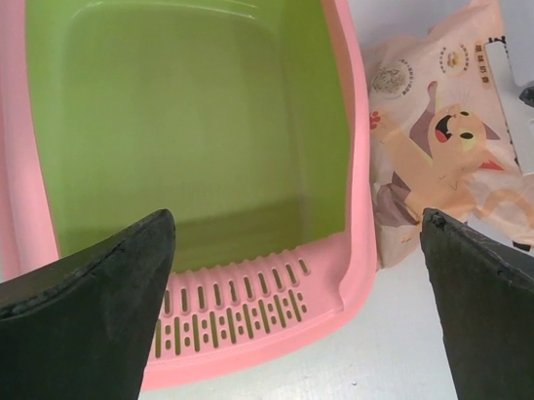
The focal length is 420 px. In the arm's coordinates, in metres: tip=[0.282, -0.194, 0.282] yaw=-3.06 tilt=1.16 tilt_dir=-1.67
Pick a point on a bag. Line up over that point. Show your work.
Bag: pixel (443, 162)
Where the gripper would land: (186, 252)
Offset right in the picture ≈ 0.245 m
Offset up in the picture ≈ 0.093 m
Picture right, in the arm's axes = (cos(yaw), sin(yaw)) = (cos(-3.06), sin(-3.06)) = (-0.997, -0.082)
Picture up, in the arm's axes = (-sin(yaw), cos(yaw)) = (0.082, -0.997)
Move = offset right · picture right + offset up · picture up = 0.245 · (-0.997, -0.082) + 0.093 · (0.082, -0.997) = (-0.237, -0.113) m
New position = tip + move = (0.282, -0.194) + (-0.237, -0.113) = (0.045, -0.307) m
Distance to move = √((-0.237)² + (-0.113)²) = 0.263 m
Lined up to begin with (within 0.02 m)? 0.263 ≥ 0.02, so no
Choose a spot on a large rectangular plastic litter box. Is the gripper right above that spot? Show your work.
Large rectangular plastic litter box: pixel (176, 93)
Where the gripper would land: (186, 252)
Offset right in the picture ≈ -0.019 m
Offset up in the picture ≈ 0.157 m
Picture right, in the arm's axes = (cos(yaw), sin(yaw)) = (cos(-3.06), sin(-3.06)) = (-0.997, -0.082)
Picture up, in the arm's axes = (-sin(yaw), cos(yaw)) = (0.082, -0.997)
Move = offset right · picture right + offset up · picture up = -0.019 · (-0.997, -0.082) + 0.157 · (0.082, -0.997) = (0.032, -0.155) m
New position = tip + move = (0.282, -0.194) + (0.032, -0.155) = (0.314, -0.349) m
Distance to move = √(0.032² + (-0.155)²) = 0.158 m
Lined up (within 0.02 m)? 0.158 ≥ 0.02, so no
